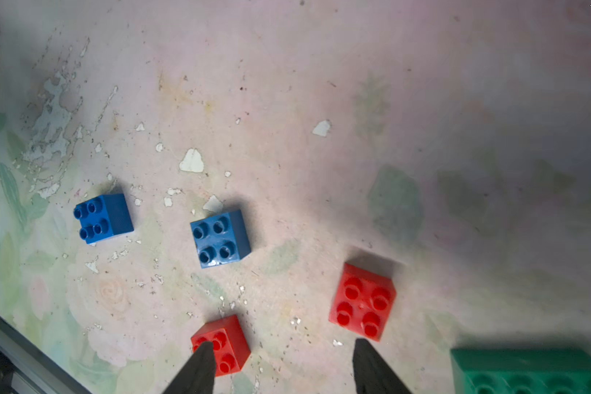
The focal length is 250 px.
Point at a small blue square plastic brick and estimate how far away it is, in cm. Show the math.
Position in the image: (101, 213)
Edges: (96, 197), (108, 237)
Span in pixels = √((108 − 96)² + (237 − 197)²) = 42 px
Real span ≈ 3.1 cm
Depth = focal length × real span ÷ span in pixels = 250 × 3.1 ÷ 42 = 18.5 cm
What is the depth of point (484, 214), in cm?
14.1
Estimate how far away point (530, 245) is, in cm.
13.6
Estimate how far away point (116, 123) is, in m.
0.209
